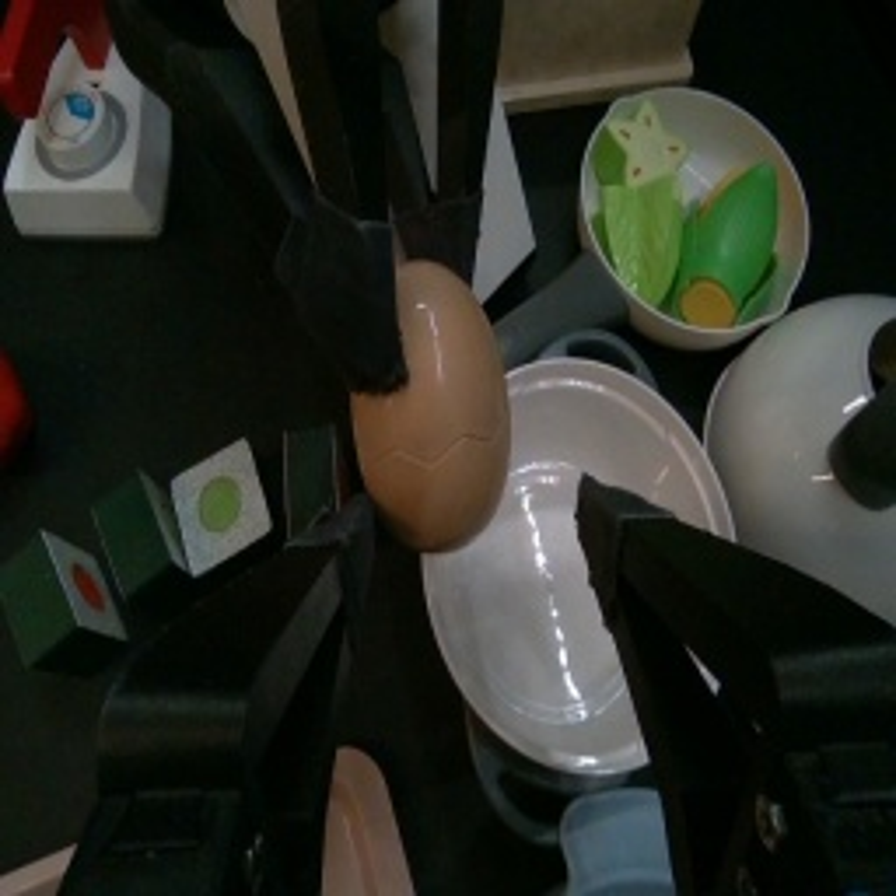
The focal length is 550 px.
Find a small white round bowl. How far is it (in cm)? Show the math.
Location: (722, 138)
Edge pixels: (579, 218), (806, 218)
Size in pixels = 806 - 579 = 227 px
True size ~ 11.2 cm
Depth = focal length * true size / size in pixels = 550 * 11.2 / 227 = 27.1 cm
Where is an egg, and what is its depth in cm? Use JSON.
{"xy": [435, 453], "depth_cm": 13.0}
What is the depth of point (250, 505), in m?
0.236
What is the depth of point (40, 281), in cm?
29.2
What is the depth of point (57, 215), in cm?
28.4
